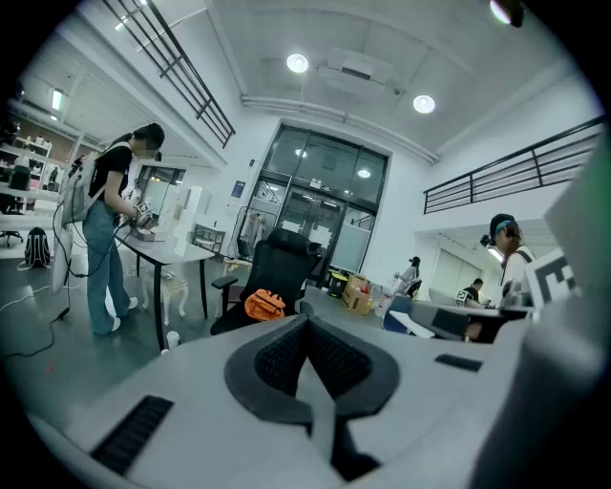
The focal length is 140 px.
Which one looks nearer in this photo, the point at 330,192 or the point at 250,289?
the point at 250,289

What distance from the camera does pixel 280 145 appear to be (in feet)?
12.801

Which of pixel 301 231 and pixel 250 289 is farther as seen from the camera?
pixel 301 231

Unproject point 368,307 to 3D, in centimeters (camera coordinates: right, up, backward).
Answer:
(135.2, -134.1, -278.8)

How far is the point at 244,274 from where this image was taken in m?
3.131

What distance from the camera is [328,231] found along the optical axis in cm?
384.2

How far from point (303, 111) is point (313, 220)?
3264 millimetres

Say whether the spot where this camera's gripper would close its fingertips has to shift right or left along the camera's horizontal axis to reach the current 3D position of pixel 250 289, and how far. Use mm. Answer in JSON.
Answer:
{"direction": "left", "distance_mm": 450}

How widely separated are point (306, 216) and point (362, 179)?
2.012m

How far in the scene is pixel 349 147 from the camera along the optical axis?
3.871m

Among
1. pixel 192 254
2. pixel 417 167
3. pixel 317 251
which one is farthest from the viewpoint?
pixel 417 167

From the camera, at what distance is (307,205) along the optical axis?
12.575 ft

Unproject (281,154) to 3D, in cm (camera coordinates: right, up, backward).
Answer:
(-69.8, 270.4, -389.9)

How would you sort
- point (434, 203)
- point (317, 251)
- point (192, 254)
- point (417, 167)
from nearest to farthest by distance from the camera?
point (192, 254)
point (317, 251)
point (434, 203)
point (417, 167)

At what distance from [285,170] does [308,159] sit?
76.2 centimetres

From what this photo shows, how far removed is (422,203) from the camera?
3482 mm

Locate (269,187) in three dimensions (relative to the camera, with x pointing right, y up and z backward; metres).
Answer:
(-0.984, 1.605, -3.881)

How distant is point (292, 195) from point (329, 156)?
1.682m

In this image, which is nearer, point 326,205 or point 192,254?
point 192,254

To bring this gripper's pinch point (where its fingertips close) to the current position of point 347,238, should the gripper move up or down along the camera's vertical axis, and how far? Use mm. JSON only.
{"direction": "up", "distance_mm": 216}

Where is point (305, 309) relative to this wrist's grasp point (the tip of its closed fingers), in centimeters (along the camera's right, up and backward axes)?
(0.2, -35.7, -74.4)

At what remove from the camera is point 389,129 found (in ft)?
9.956

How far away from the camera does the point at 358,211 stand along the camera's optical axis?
3.887 metres

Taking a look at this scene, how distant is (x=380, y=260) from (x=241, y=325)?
358.6 cm

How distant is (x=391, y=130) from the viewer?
3042mm

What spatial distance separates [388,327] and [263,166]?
456.5 cm

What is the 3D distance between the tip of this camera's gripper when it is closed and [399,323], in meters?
2.012
